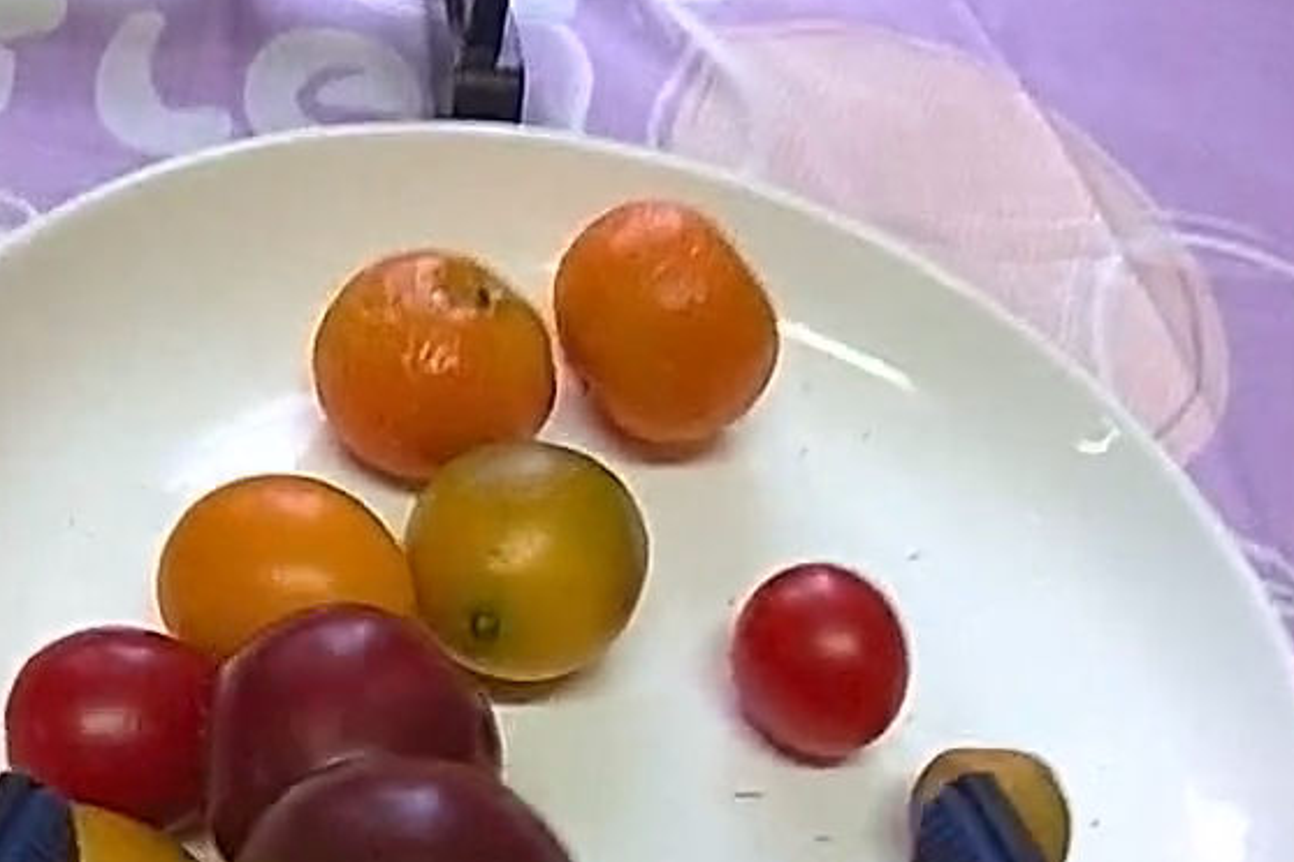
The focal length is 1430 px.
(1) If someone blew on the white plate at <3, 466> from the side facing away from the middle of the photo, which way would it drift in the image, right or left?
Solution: Right
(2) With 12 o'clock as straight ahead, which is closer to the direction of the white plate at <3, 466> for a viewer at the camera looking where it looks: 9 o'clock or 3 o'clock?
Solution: 9 o'clock
